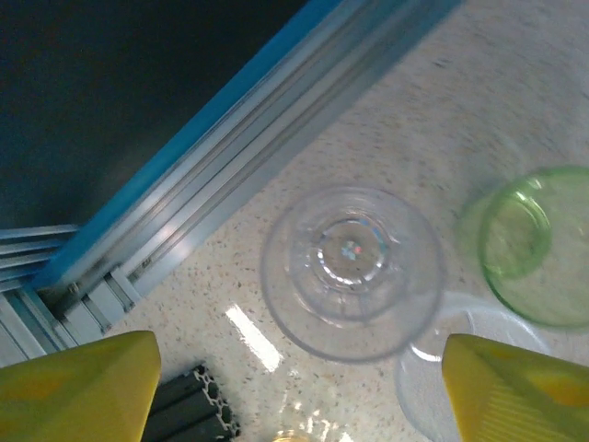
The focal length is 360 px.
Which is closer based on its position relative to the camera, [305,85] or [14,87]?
[14,87]

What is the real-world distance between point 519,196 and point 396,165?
7.8 centimetres

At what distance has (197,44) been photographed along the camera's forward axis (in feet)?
0.71

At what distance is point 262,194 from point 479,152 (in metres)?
0.15

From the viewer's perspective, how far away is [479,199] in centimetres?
23.6

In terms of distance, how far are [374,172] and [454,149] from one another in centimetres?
5.4

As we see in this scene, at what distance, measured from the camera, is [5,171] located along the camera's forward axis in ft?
0.63

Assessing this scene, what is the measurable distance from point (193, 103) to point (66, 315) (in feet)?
0.71

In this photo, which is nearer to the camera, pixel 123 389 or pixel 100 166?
pixel 123 389

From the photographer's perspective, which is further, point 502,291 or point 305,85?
point 305,85

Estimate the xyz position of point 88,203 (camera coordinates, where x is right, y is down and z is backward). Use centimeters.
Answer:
(-16.2, -1.3, -28.0)

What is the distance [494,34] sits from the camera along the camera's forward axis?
0.754 feet

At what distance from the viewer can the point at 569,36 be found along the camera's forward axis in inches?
8.78

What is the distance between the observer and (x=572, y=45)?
0.22 meters

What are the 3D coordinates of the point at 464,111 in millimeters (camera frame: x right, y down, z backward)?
(112, -72, -235)

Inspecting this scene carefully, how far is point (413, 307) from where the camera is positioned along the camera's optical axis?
188mm

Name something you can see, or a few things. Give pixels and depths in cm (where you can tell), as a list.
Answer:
- aluminium frame rail (230, 175): 27.5 cm
- clear cup (350, 272)
- green cup (534, 244): 19.0 cm

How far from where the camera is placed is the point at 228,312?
0.881 ft
